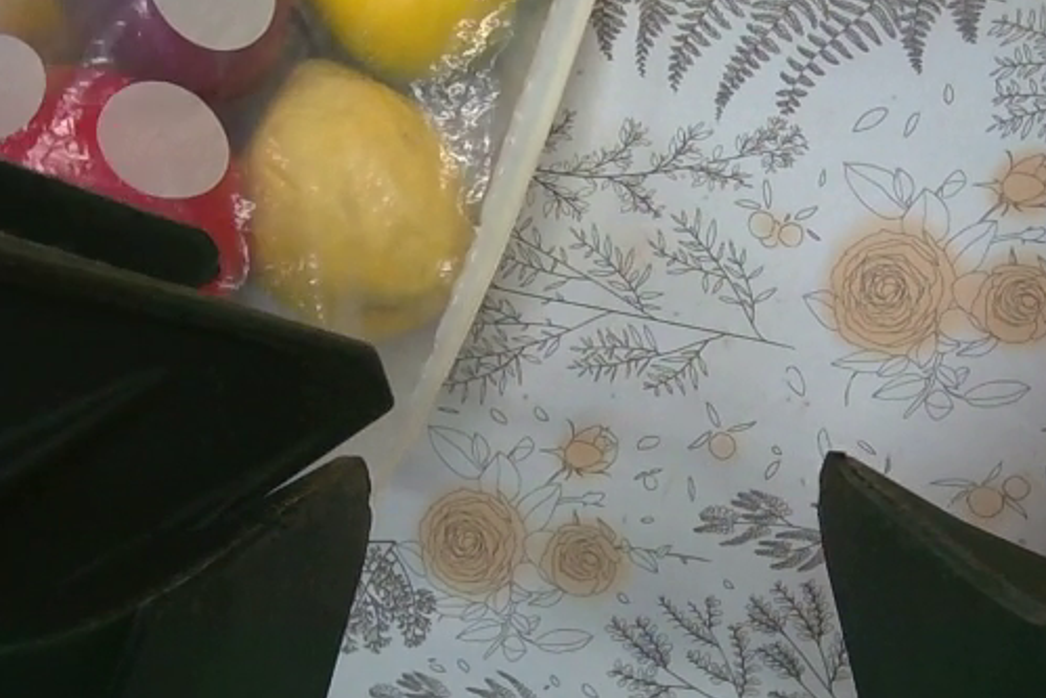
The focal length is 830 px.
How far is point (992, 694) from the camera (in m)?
0.084
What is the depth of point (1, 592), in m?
0.102
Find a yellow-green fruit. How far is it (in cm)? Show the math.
Pixel: (359, 227)
Edge pixels: (248, 161), (467, 252)
Size in the image = √((467 - 248)² + (252 - 161)²) = 237 px
Real size ≈ 6.4 cm
Distance = focal length × real size / size in the image = 830 × 6.4 / 237 = 22.4 cm
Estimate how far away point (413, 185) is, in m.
0.235
